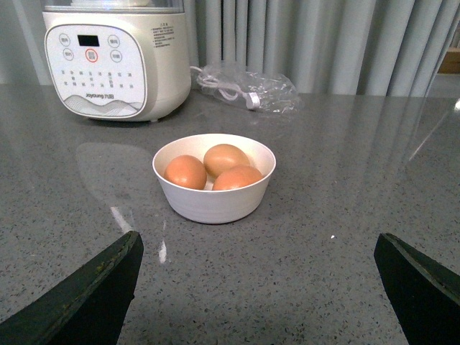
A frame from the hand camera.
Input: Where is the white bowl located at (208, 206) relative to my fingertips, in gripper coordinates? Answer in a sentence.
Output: Go 1.1 inches left, 2.9 inches down and 4.8 inches forward.
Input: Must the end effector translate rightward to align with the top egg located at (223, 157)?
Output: no
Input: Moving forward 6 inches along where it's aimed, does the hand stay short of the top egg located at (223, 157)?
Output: yes
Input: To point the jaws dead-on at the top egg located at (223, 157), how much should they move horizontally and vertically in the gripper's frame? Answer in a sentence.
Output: Aligning the claw with the top egg located at (223, 157) in the tool frame takes 0.6 inches left and 2.4 inches down.
